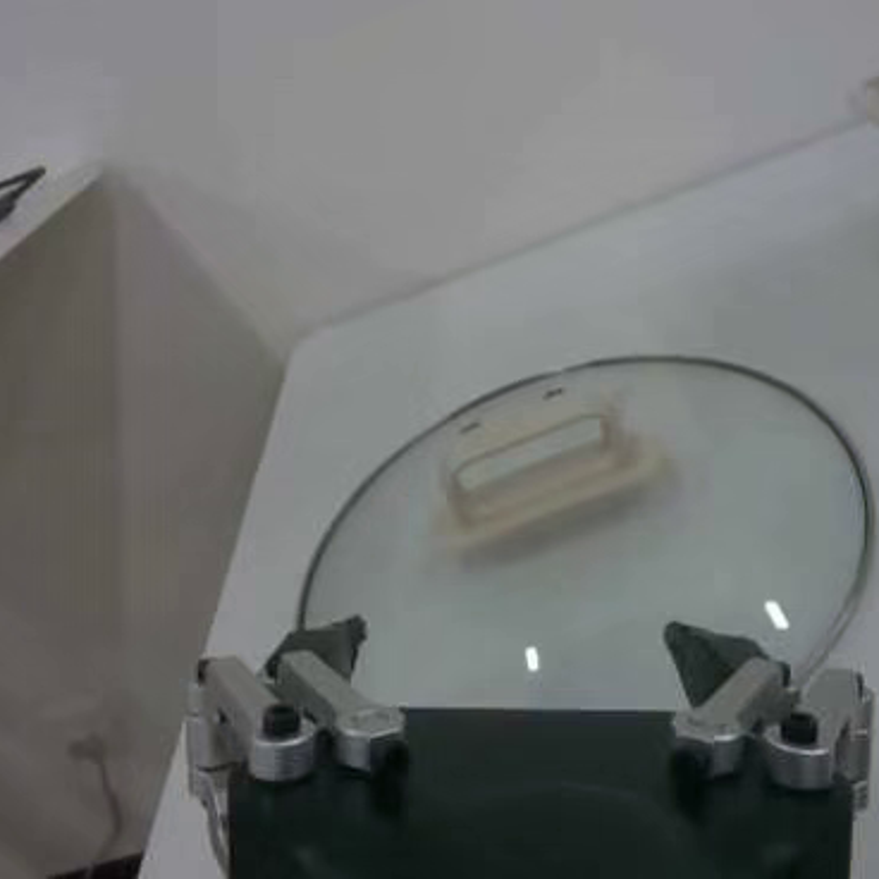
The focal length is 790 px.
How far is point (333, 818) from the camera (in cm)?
13.1
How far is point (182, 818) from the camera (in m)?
0.336
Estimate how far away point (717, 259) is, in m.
0.551
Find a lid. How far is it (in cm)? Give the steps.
Position in the image: (631, 498)
Edges: (328, 532), (870, 532)
Size in the image = 870 - 328 = 542 px
Real size ~ 28.2 cm
Distance from the camera = focal length * real size / size in the image = 790 * 28.2 / 542 = 41.1 cm
